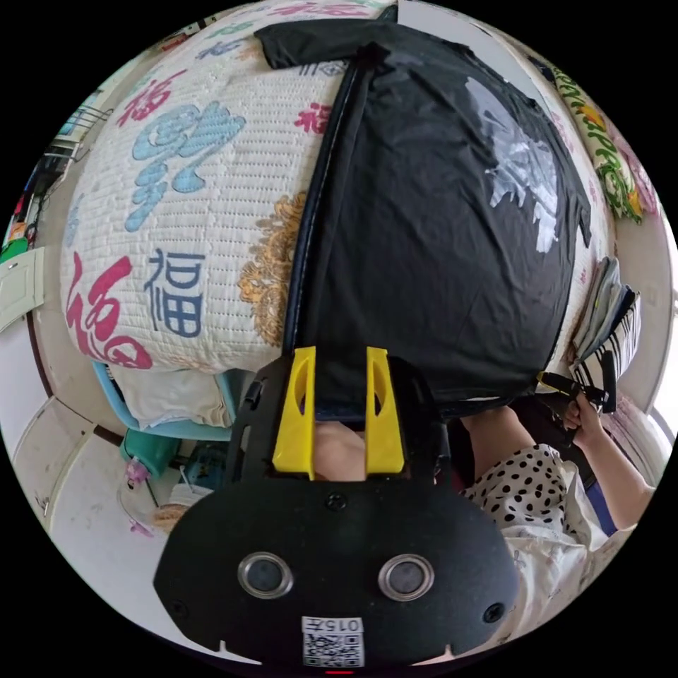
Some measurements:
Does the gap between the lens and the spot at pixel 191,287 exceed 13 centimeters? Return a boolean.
True
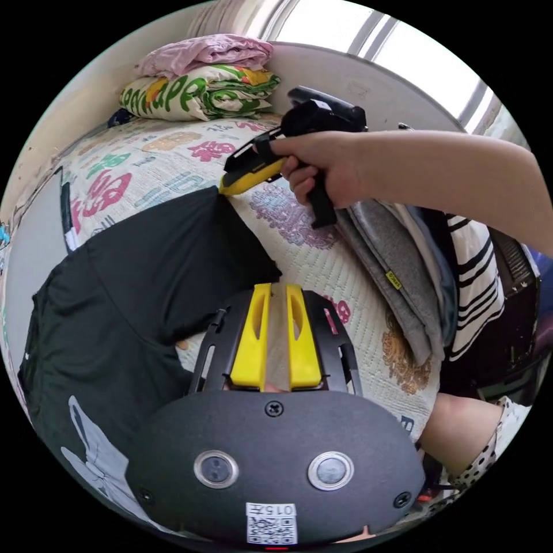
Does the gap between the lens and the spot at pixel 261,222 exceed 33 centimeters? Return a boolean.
False
